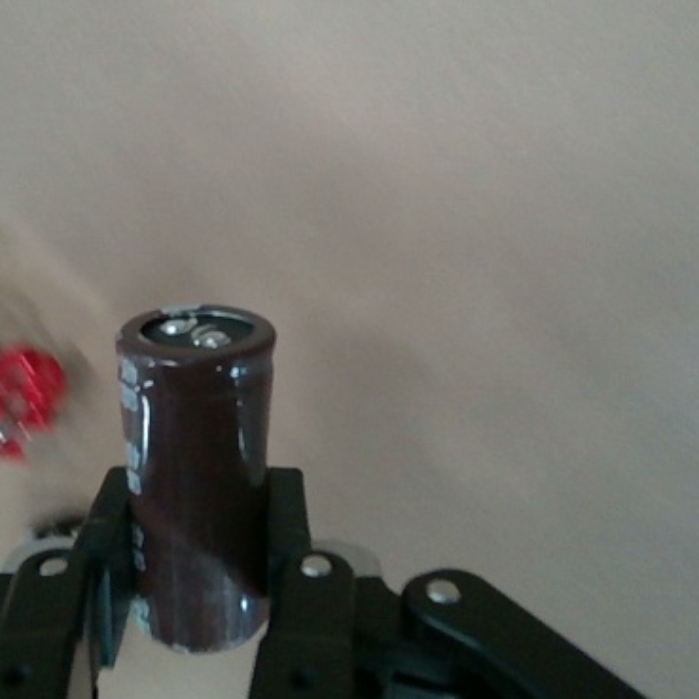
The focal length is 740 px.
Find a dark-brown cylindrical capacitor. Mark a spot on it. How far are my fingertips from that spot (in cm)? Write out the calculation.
Where the fingertips would meet: pixel (202, 535), depth: about 16.4 cm
Dark-brown cylindrical capacitor: pixel (194, 362), depth: about 12.7 cm
Ahead = object depth - fingertip depth = 12.7 - 16.4 = -3.7 cm
Right of the fingertips: about 0.1 cm
Down from the fingertips: about -4.4 cm
Total distance = sqrt(ahead^2 + right^2 + down^2) = sqrt((-3.7)^2 + 0.1^2 + (-4.4)^2) = 5.7 cm
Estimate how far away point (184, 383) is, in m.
0.127
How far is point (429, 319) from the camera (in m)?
0.207
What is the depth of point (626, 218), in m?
0.186
